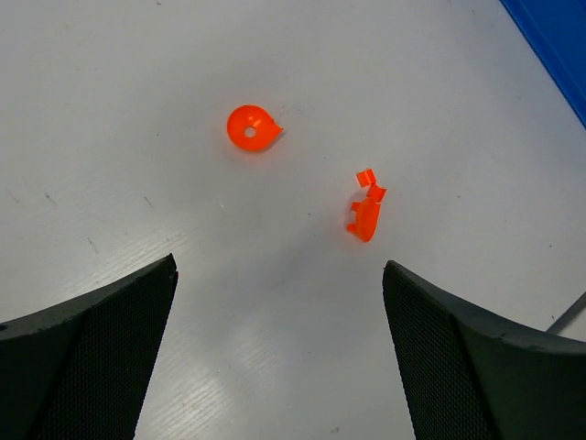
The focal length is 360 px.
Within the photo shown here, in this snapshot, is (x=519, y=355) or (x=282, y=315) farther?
(x=282, y=315)

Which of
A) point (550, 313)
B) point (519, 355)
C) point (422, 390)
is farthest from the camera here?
point (550, 313)

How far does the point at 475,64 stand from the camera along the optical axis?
44.4cm

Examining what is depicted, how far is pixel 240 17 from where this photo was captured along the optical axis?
15.22 inches

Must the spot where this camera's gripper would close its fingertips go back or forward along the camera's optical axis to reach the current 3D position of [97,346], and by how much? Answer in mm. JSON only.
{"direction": "back", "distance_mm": 59}

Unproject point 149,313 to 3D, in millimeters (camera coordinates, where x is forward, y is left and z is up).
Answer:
(122, 49, -31)

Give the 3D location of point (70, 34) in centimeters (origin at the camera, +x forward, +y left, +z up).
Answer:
(34.9, 21.7, 18.5)

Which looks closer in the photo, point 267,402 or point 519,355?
point 519,355

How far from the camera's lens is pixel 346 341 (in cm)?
37.5

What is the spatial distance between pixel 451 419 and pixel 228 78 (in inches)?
14.53

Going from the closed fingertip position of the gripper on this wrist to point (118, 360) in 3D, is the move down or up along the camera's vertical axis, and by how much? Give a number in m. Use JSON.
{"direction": "down", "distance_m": 0.022}

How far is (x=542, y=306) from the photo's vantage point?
42.9 cm

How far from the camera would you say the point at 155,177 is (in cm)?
35.2

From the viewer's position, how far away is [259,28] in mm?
390

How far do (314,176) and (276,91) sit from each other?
10.1 centimetres

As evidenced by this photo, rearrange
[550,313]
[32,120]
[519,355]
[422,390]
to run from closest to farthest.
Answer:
1. [519,355]
2. [422,390]
3. [32,120]
4. [550,313]

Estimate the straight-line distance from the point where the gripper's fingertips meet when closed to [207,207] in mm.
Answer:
226

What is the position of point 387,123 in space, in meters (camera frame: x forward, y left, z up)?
(0.410, -0.110, 0.113)

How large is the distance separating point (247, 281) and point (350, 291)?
109 millimetres

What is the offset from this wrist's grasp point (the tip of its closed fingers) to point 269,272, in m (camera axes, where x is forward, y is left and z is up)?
(0.216, 0.017, -0.034)

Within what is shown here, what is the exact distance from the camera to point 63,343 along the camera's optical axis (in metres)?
0.08

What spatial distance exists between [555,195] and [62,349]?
0.54 m

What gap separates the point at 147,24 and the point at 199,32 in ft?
0.17

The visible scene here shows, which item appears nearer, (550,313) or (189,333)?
(189,333)

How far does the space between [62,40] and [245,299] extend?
311 mm

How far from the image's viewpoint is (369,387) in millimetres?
375

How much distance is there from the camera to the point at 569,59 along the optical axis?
0.44 metres
